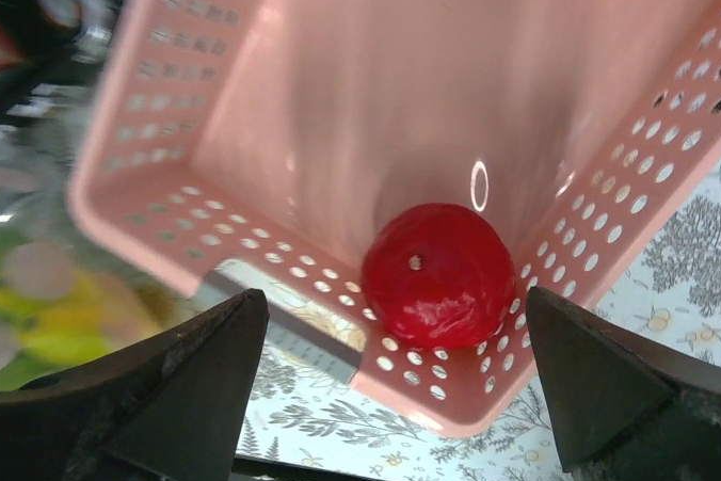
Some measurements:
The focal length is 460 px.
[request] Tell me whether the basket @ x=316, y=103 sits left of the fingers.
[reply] Yep
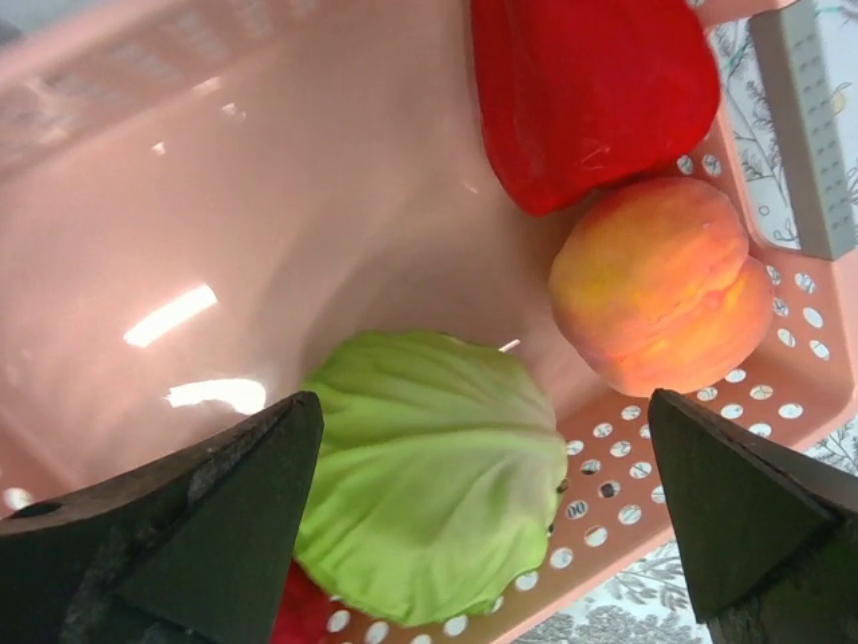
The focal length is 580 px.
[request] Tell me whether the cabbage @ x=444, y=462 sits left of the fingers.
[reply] Yep
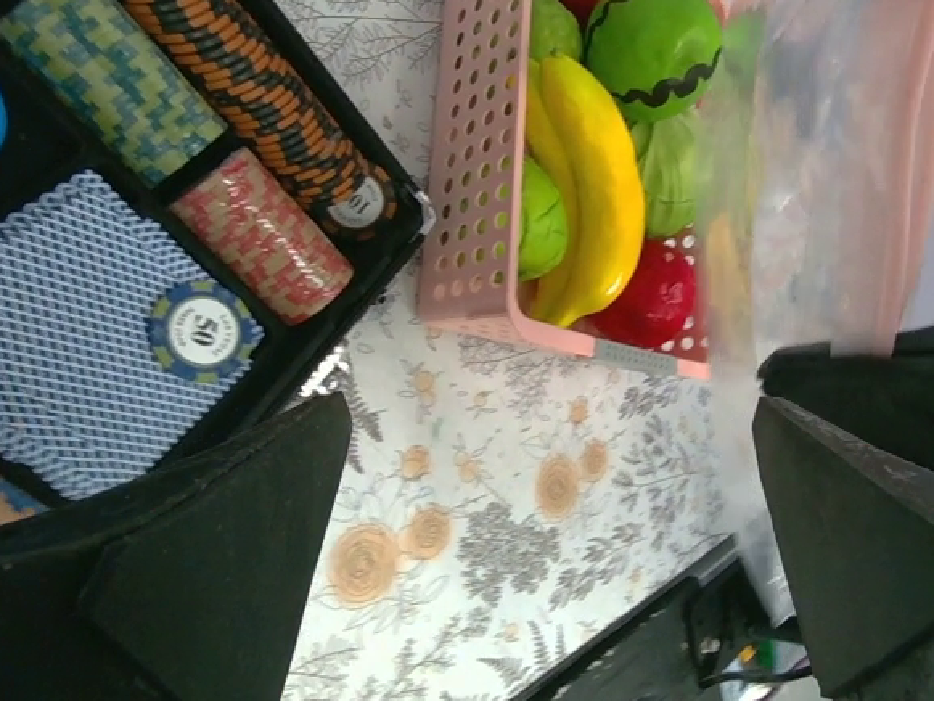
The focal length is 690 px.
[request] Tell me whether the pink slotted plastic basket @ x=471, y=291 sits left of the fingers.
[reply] Yep
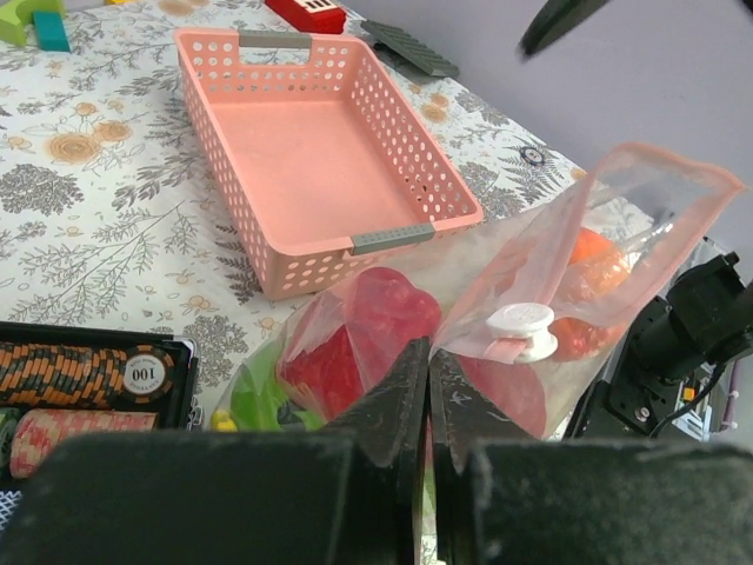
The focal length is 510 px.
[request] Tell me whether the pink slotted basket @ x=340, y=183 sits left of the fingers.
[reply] Yep
